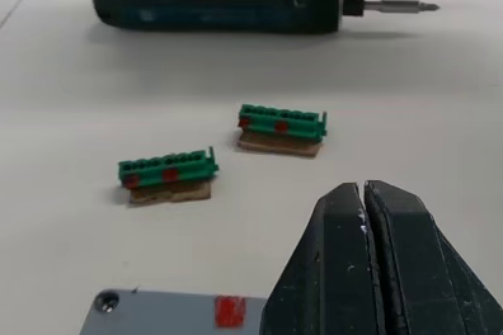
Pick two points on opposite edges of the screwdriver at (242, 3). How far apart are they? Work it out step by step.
True size ≈ 25.2 cm
Edges: (93, 0), (438, 7)
Size in the image = sqrt((438 - 93)^2 + (7 - 0)^2) = 345 px
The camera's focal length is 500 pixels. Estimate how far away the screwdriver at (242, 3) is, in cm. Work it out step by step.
Distance = focal length * true size / size in the image = 500 * 25.2 / 345 = 36.5 cm
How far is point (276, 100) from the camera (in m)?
0.308
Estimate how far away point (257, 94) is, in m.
0.311
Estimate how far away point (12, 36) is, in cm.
36.5
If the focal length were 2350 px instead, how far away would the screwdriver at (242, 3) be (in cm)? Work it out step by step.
Distance = focal length * true size / size in the image = 2350 * 25.2 / 345 = 171.7 cm
